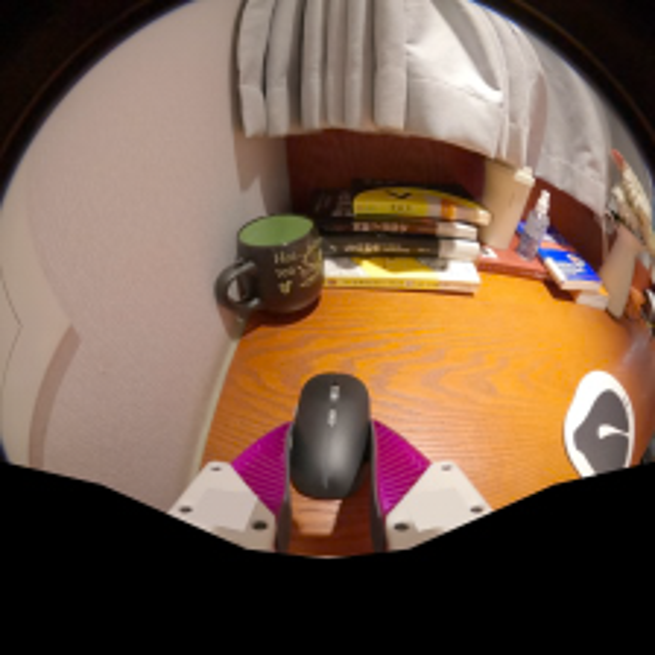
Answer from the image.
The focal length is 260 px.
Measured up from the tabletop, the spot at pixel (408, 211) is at 3.2 inches.
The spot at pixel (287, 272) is 2.8 inches above the tabletop.
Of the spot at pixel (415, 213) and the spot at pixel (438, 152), the spot at pixel (415, 213) is lower.
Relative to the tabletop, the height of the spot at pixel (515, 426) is 0.0 inches.
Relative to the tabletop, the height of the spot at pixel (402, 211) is 3.2 inches.
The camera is 8.1 inches above the tabletop.
